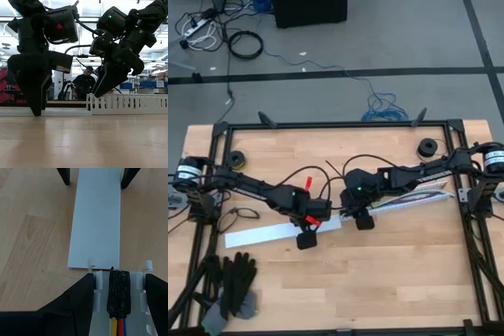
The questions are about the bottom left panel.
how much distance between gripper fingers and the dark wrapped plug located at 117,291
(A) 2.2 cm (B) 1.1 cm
(B)
